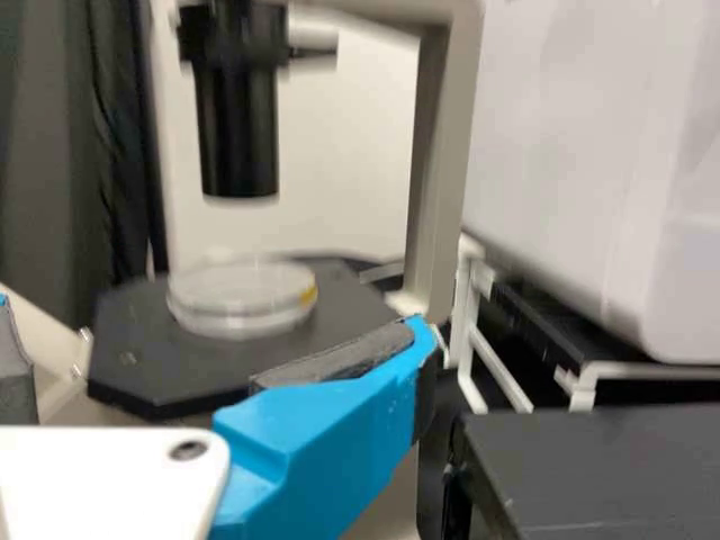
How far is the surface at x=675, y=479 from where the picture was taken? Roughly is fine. 23 cm
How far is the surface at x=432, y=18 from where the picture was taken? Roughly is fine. 30 cm
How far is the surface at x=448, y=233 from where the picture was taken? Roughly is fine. 36 cm
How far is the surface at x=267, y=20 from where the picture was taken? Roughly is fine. 25 cm
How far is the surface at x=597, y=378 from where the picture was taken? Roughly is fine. 34 cm
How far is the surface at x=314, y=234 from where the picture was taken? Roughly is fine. 107 cm
